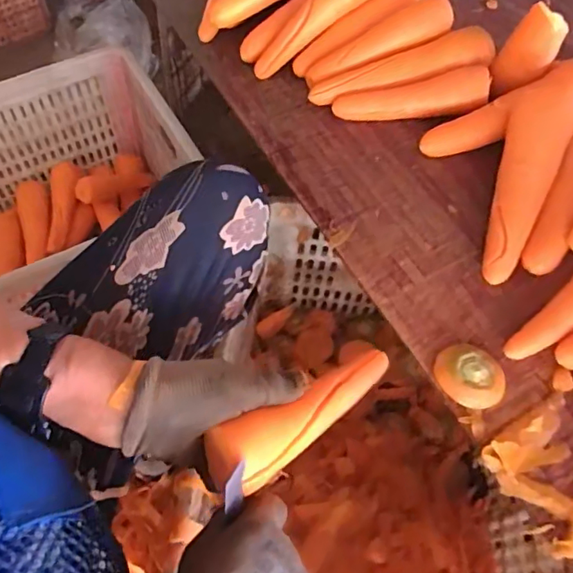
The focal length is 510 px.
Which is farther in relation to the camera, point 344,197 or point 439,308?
point 344,197

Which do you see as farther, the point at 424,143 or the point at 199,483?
the point at 424,143

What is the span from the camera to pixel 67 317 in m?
0.408

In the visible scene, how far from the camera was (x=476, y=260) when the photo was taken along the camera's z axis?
1.773 feet

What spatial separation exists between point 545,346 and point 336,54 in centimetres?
39.2

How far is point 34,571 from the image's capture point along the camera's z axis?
0.893 feet

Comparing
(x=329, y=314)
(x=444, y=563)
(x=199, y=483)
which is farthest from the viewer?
(x=329, y=314)

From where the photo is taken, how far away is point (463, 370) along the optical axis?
0.471 meters

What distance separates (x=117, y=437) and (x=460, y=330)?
31.6cm

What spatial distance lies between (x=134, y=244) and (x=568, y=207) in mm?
402

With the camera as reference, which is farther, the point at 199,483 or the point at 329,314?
the point at 329,314

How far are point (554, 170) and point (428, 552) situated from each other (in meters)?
0.441

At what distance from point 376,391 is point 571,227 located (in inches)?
15.50

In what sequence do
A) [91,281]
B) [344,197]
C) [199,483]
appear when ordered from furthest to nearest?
[344,197] > [199,483] > [91,281]

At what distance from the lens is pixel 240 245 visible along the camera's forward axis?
18.12 inches

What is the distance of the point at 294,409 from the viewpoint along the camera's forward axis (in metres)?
0.398

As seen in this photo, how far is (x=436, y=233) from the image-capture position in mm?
553

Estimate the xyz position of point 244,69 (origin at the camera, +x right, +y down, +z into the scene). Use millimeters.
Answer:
(-58, -286, 648)

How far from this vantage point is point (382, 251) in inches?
21.09

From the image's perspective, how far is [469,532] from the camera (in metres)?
0.680

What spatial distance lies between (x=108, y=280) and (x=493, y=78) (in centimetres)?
49.1

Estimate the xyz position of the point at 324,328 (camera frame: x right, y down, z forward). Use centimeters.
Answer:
(5.3, 6.4, 85.4)

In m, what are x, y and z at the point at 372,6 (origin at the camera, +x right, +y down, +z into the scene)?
(0.101, -0.348, 0.632)
